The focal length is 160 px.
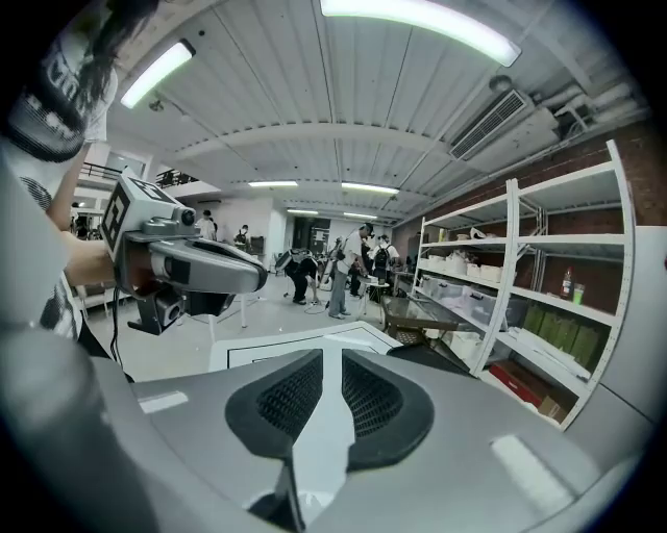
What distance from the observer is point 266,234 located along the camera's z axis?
499.1 cm

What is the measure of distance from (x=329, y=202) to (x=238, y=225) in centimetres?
331.7

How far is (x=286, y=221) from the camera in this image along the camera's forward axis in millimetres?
5271

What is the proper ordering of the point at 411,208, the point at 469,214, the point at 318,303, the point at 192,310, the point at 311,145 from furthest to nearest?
the point at 411,208
the point at 318,303
the point at 311,145
the point at 469,214
the point at 192,310

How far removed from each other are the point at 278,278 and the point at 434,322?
14.905ft

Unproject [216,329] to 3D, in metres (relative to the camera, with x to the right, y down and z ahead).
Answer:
(-1.499, 0.787, 1.673)

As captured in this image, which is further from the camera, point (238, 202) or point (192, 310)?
point (238, 202)

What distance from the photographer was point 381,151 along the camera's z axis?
7.717 ft

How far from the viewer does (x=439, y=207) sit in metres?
3.42

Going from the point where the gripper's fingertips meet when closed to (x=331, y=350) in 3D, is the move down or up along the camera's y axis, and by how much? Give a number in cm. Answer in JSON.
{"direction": "down", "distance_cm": 21.5}

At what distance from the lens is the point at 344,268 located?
104.13 inches

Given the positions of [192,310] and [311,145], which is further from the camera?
[311,145]

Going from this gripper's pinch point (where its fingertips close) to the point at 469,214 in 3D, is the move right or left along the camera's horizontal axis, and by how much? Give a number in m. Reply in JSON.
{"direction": "right", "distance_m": 1.952}

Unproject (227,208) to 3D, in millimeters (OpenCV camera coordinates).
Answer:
(-3775, -2136, 4828)

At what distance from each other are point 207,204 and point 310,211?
3.95 m

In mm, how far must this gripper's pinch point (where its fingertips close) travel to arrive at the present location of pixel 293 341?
454

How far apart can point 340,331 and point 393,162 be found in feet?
10.85

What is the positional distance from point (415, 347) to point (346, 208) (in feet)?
16.74

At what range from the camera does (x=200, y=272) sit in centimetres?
9.9

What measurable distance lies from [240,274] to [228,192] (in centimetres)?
609.4

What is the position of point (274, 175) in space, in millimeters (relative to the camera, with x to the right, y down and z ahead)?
(-1552, -2466, 3679)

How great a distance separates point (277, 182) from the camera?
3306mm

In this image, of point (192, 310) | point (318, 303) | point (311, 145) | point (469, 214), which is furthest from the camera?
point (318, 303)

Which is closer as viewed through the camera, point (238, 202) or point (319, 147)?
point (319, 147)

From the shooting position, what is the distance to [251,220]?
490.5cm

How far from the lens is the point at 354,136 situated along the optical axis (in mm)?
1851

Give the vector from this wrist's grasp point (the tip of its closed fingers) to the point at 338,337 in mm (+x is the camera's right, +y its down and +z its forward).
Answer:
(26, 207, 452)
